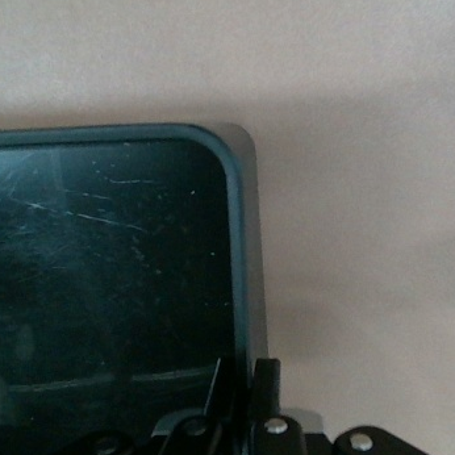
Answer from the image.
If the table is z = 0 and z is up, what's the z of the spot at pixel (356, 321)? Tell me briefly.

It's 0 millimetres up.

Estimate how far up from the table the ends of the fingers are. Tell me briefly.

The tips are 73 millimetres up.

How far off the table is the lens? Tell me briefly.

The camera is at 218 millimetres.

